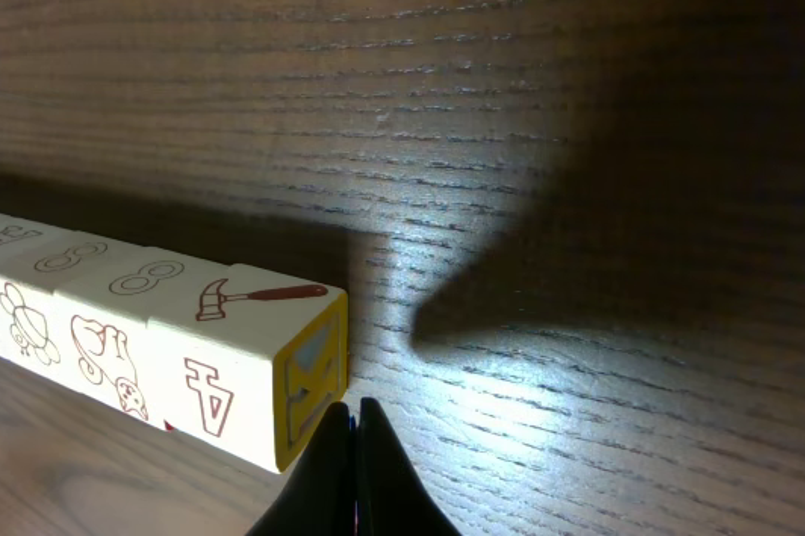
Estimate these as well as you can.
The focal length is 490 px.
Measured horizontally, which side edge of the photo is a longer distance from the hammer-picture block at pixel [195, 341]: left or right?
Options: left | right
right
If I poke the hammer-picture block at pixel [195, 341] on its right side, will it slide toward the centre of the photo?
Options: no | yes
no
